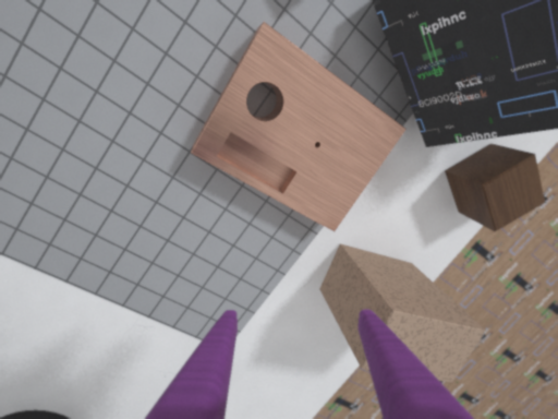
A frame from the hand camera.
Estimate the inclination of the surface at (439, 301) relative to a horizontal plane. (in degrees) 90°
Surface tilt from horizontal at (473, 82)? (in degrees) 56°
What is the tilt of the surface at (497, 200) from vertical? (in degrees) 90°
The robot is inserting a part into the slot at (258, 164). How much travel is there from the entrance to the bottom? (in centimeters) 1cm
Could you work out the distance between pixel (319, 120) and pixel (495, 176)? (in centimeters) 14cm
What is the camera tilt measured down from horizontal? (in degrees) 66°
